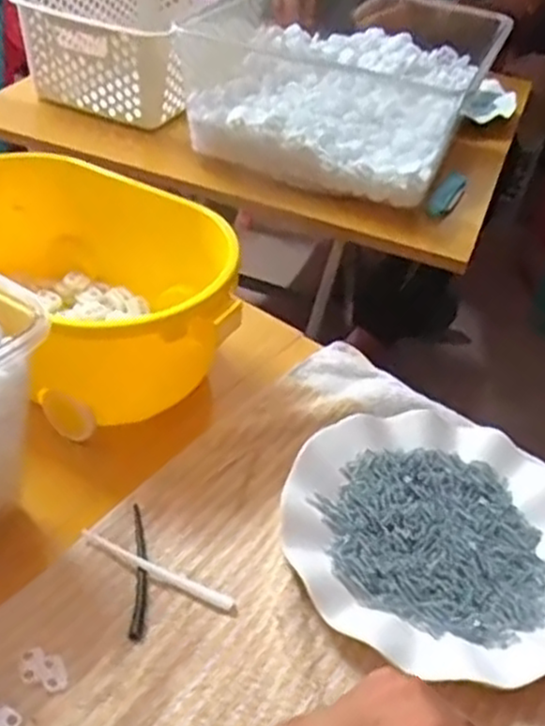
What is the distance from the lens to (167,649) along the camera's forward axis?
379 mm

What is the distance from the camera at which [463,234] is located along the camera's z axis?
740mm

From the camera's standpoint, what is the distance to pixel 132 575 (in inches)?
15.98

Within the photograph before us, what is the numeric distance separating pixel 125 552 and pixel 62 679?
2.99 inches

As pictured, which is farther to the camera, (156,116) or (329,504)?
(156,116)

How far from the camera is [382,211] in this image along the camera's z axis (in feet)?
2.510

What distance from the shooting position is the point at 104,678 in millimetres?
362

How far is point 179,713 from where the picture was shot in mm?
354

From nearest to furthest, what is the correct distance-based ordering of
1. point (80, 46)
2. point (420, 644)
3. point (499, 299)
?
point (420, 644) → point (80, 46) → point (499, 299)

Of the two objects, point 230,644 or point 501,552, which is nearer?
point 230,644

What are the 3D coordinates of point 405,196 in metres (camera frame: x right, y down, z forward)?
(0.131, -0.165, 0.743)

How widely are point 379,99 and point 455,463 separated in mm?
504

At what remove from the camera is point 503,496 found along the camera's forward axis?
0.469 metres

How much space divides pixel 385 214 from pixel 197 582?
0.474m

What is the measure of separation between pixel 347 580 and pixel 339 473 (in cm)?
7.5

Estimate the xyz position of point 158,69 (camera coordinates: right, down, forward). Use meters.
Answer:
(-0.127, -0.325, 0.825)

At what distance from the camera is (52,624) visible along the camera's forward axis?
379 millimetres

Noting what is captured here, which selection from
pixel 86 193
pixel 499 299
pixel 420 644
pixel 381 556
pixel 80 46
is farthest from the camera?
pixel 499 299

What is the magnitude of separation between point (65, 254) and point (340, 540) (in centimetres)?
32.1

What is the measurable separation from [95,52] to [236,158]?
0.658 ft

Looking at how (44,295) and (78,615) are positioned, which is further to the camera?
(44,295)

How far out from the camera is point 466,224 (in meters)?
0.752

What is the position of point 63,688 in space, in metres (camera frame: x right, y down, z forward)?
(-0.102, 0.158, 0.355)
